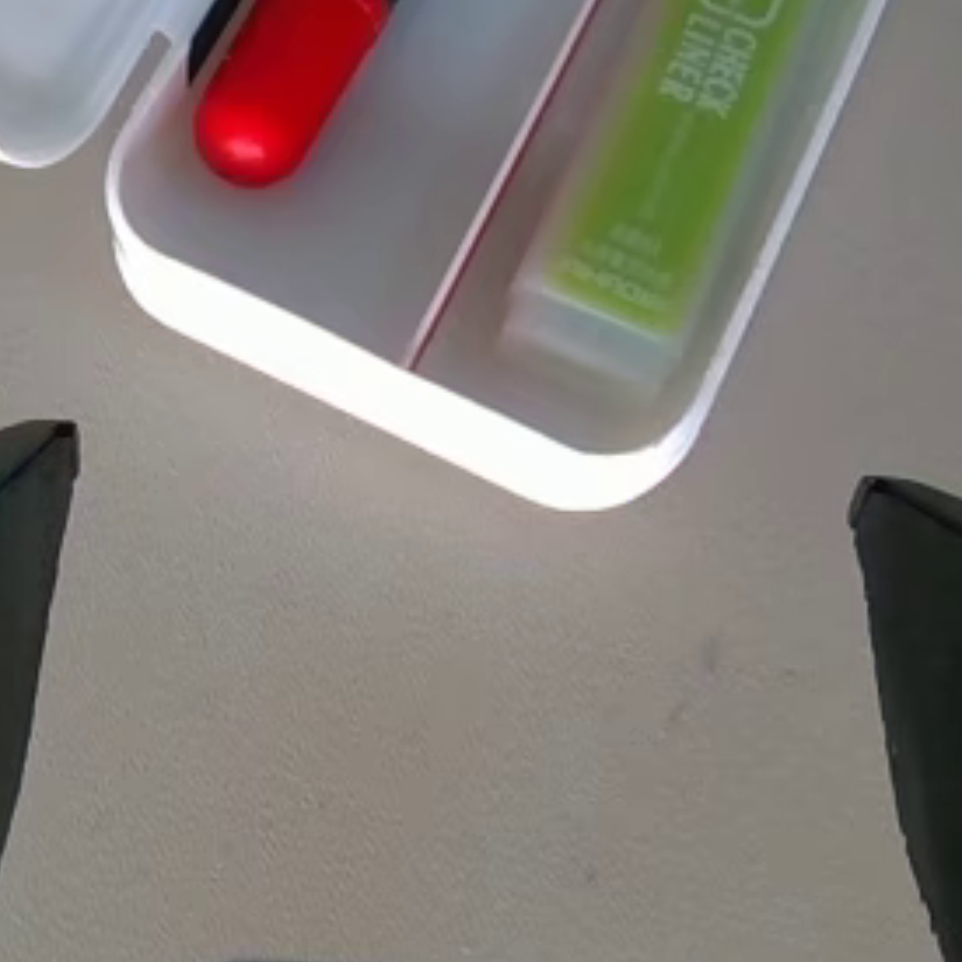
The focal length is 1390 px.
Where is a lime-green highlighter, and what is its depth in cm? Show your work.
Location: (610, 292)
Edges: (649, 14), (787, 74)
Apparent size = √((787 − 649)² + (74 − 14)²) = 150 px
Actual size ≈ 2.1 cm
Distance = focal length × actual size ÷ apparent size = 1390 × 2.1 ÷ 150 = 19.5 cm
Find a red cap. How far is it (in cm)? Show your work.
Location: (316, 19)
Edges: (237, 39), (339, 101)
Apparent size = √((339 − 237)² + (101 − 39)²) = 119 px
Actual size ≈ 1.6 cm
Distance = focal length × actual size ÷ apparent size = 1390 × 1.6 ÷ 119 = 18.7 cm
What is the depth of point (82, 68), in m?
0.179
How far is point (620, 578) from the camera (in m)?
0.184
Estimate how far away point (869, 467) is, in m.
0.190
